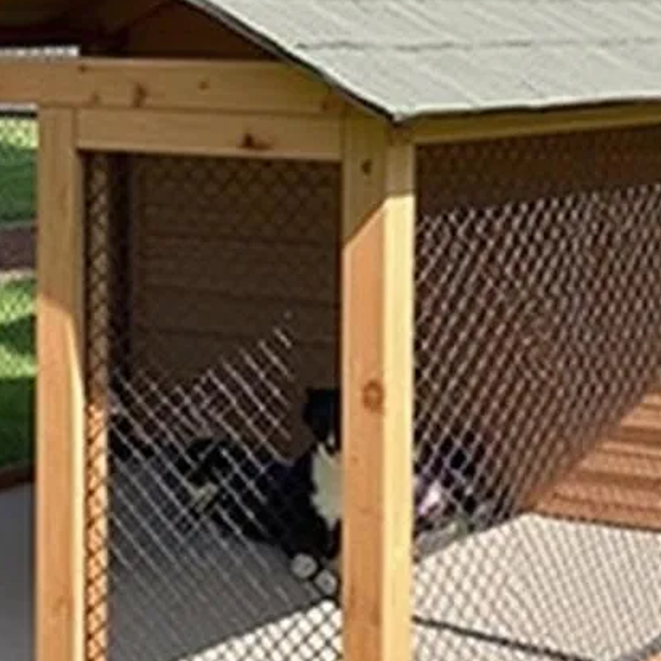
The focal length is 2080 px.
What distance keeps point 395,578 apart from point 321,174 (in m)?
3.40

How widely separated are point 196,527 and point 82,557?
2294mm

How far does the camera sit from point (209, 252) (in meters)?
8.35

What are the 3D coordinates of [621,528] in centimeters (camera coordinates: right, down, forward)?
(105, 71, 762)

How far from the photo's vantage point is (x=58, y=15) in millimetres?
7666

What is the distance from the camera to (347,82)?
14.0 ft

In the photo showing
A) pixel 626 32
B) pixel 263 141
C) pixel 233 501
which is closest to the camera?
pixel 263 141

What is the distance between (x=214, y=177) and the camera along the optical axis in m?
8.21

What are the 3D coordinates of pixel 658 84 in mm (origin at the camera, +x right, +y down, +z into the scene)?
(837, -630, 5344)

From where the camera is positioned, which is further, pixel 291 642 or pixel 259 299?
pixel 259 299

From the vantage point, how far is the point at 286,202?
8.16 metres

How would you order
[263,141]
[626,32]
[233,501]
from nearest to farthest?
[263,141] < [626,32] < [233,501]

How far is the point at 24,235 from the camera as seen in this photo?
1613cm

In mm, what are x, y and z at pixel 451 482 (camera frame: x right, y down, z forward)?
(431, 541, 7511)

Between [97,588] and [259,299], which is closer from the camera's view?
[97,588]

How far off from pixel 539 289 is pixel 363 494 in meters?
2.82

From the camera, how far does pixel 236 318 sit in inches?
327

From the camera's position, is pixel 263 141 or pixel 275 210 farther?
pixel 275 210

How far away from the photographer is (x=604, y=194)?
6.55 meters

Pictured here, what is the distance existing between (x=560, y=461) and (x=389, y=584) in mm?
3198

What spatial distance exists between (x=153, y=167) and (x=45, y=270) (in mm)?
3526

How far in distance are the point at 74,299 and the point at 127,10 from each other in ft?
9.38

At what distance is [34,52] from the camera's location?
26.1ft
